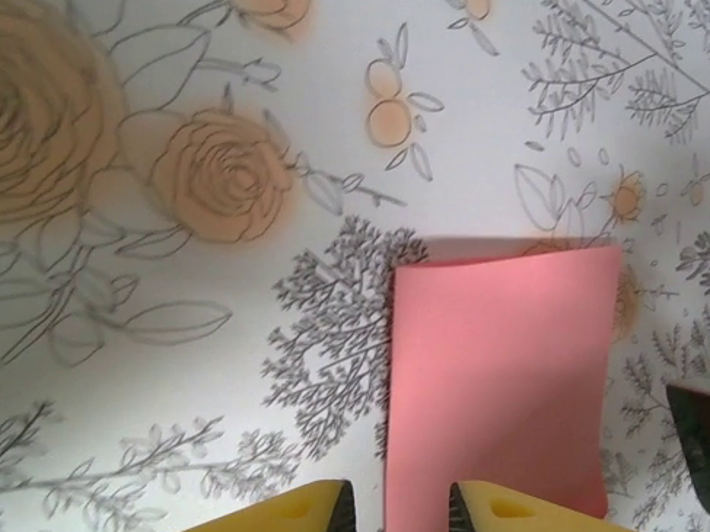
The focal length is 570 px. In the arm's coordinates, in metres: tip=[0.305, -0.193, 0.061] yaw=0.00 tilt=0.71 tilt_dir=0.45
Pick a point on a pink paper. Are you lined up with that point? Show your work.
Pink paper: at (500, 341)
Going straight down, the gripper lands at: (276, 422)
Error right in the picture ≈ 0.070 m
Error up in the picture ≈ 0.008 m
Picture right, in the arm's axes = (cos(yaw), sin(yaw)) = (cos(0.00), sin(0.00)) = (1.000, 0.000)
Picture up, in the arm's axes = (-sin(yaw), cos(yaw)) = (0.000, 1.000)
Move = error right * picture right + error up * picture up = 0.070 * (1.000, 0.000) + 0.008 * (0.000, 1.000) = (0.070, 0.008) m
Target = tip + move = (0.305, -0.193) + (0.070, 0.008) = (0.375, -0.185) m
Distance to move = sqrt(0.070^2 + 0.008^2) = 0.070 m
Lined up (within 0.02 m)? 0.070 >= 0.02, so no
